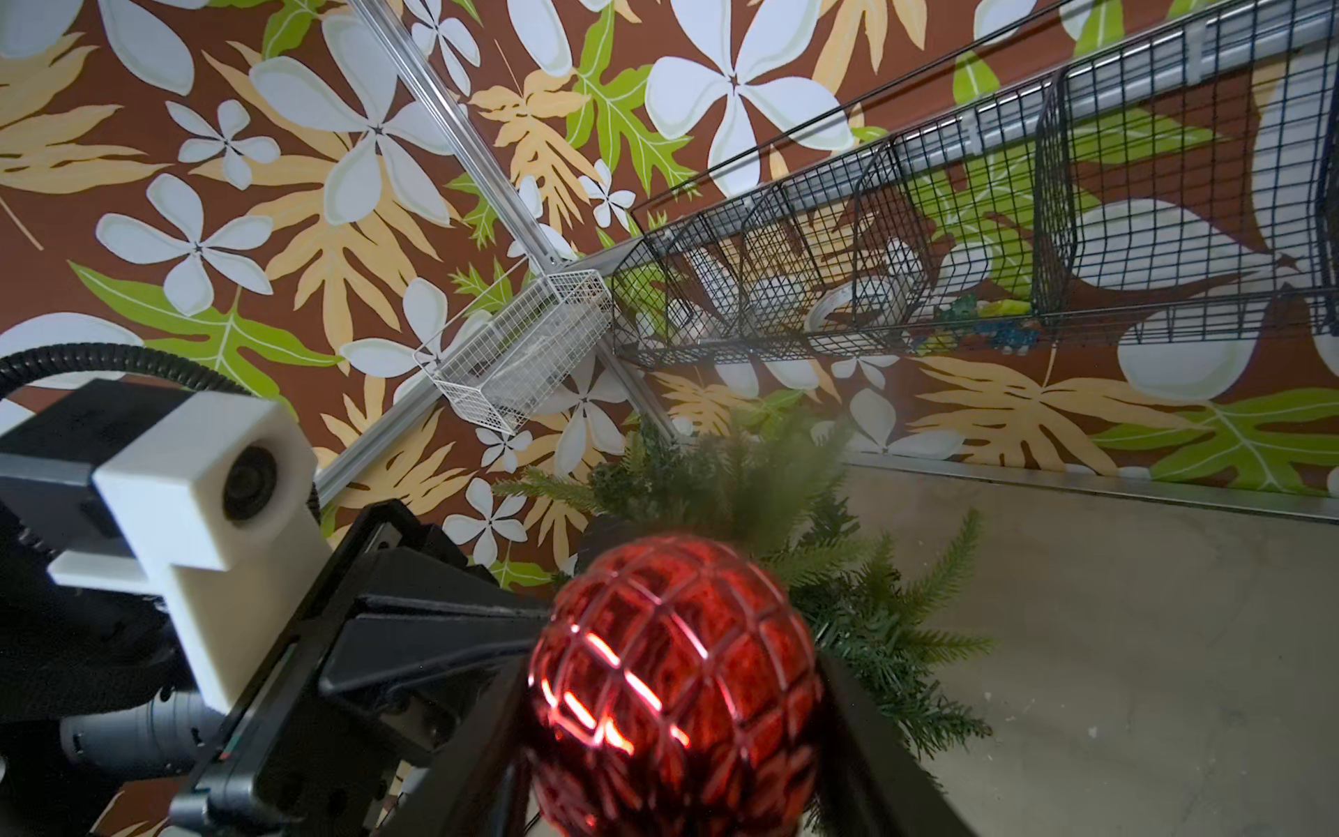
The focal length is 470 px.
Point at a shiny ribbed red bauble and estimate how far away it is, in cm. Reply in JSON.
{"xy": [676, 687], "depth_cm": 6.8}
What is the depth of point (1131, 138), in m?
0.33
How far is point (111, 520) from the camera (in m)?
0.10
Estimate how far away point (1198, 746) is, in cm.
34.4
